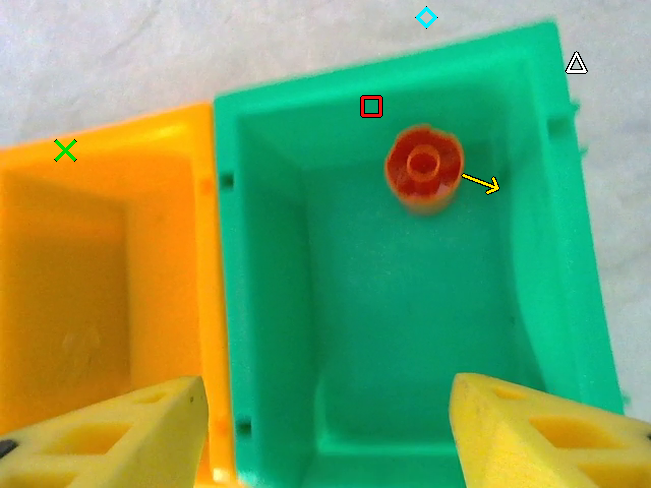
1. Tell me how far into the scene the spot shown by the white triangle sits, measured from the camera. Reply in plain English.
189 millimetres, roughly.
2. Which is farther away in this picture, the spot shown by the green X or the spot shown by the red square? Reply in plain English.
My answer is the spot shown by the green X.
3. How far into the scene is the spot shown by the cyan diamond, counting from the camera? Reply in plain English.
211 millimetres.
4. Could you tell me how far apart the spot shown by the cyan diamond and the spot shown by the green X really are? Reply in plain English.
Just about 190 millimetres.
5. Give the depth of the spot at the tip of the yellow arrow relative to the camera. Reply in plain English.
The camera is 190 millimetres from the spot at the tip of the yellow arrow.
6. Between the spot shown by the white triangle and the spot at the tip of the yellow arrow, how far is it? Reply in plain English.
About 71 millimetres, straight-line.
